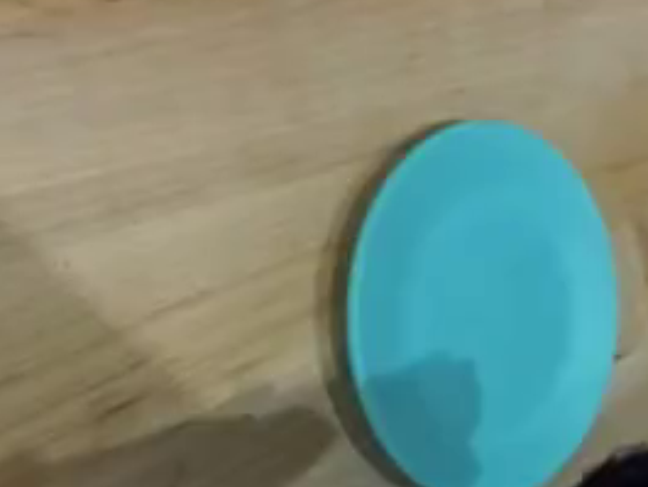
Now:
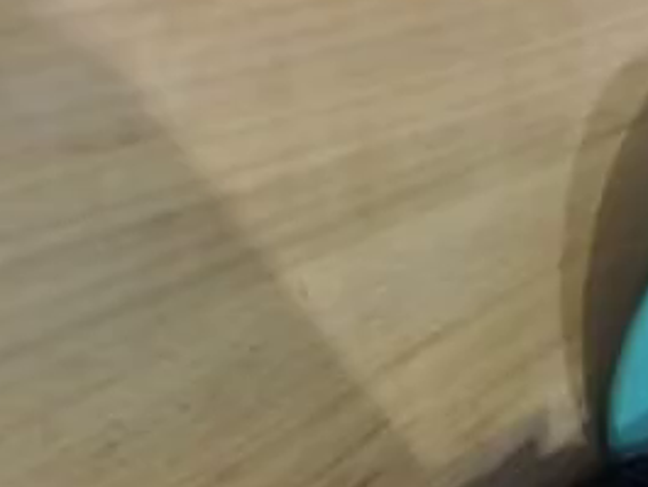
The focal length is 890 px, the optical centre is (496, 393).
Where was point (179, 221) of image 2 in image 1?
out of view
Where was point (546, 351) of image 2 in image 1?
[302, 319]
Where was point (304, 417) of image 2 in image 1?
[74, 347]
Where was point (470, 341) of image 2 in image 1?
[223, 306]
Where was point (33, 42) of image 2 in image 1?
out of view
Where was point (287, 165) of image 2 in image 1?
[45, 180]
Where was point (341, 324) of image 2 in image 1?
[100, 286]
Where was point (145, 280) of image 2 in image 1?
out of view
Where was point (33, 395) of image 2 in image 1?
out of view
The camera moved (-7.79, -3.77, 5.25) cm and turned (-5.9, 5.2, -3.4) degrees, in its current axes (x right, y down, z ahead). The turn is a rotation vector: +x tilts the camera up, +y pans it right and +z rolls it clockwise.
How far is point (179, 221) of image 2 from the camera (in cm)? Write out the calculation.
Same point in image 1: out of view, so can't triangulate
Depth ≈ 10.5 cm
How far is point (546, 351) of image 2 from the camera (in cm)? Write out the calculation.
Same point in image 1: (302, 319)
Lens distortion: small
With the camera's turn undone = (302, 319) rotated by (5.9, -5.2, 3.4) degrees = (220, 208)
Disparity in x = 220 - 546 = -326 px
Pixels from centre = 220 - 496 = -276 px
Depth = (focal length · move right - pixels from centre · move ahead) / disparity = (890 · (-7.79) - (-276) · 5.25) / (-326) = (-6933.1 - (-1449)) / (-326) = -5484.1 / (-326) = 16.8 cm
